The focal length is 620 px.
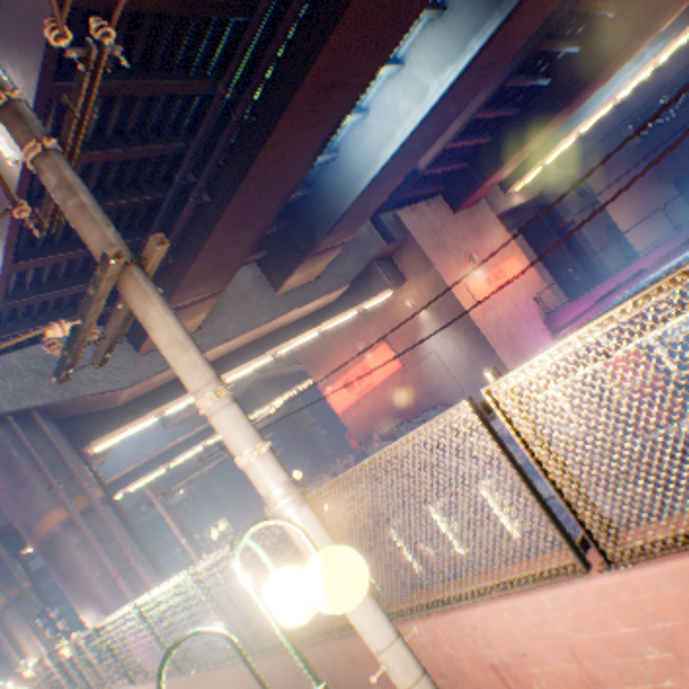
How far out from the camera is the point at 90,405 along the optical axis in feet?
62.4

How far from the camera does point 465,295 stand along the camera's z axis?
2750 cm

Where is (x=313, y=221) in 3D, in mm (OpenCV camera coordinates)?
(-842, -3927, 20241)

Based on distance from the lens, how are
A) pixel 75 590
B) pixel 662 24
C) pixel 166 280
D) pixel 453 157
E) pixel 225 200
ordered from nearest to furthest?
pixel 225 200, pixel 166 280, pixel 75 590, pixel 662 24, pixel 453 157

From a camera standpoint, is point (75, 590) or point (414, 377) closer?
point (75, 590)

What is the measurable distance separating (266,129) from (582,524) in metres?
10.6

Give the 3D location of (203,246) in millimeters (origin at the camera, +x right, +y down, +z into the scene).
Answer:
(-3127, -2276, 15146)

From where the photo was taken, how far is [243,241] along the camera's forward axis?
16273 mm

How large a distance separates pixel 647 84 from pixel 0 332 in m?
41.2

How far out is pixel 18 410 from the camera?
57.0 feet

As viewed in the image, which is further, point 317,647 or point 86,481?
point 86,481

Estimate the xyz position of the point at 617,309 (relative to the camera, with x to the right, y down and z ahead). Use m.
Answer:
(1.20, -0.15, 2.57)

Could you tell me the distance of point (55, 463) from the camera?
1765 centimetres

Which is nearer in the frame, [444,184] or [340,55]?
[340,55]

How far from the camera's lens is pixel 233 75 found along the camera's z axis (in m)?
11.7

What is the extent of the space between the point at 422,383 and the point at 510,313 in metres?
5.60

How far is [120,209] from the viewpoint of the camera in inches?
565

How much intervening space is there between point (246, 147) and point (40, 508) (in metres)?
10.9

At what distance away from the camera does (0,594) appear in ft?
91.7

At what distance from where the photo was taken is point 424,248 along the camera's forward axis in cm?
2752

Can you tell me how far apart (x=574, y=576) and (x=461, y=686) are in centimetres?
169

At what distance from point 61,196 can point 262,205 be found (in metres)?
11.0

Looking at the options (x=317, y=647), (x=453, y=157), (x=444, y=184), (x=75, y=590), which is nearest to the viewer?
(x=317, y=647)
